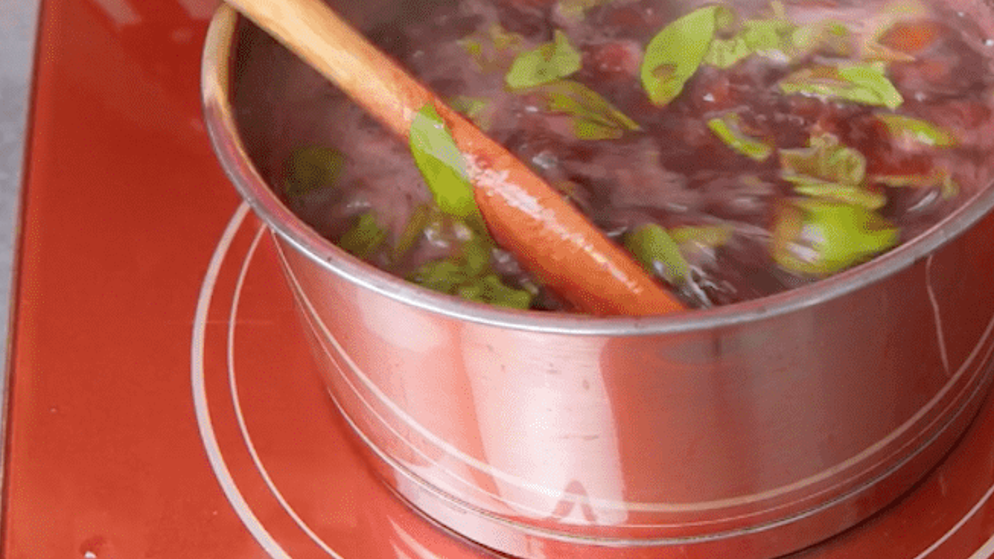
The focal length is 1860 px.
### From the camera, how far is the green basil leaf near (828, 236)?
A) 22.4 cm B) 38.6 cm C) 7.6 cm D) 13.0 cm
B) 38.6 cm

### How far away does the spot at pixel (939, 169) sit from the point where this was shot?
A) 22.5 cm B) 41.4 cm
B) 41.4 cm

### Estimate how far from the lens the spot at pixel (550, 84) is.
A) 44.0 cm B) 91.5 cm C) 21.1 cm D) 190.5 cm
A) 44.0 cm

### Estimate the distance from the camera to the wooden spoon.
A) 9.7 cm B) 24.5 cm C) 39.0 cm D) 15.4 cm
C) 39.0 cm

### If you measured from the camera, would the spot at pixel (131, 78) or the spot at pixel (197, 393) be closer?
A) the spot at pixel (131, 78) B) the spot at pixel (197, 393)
B) the spot at pixel (197, 393)

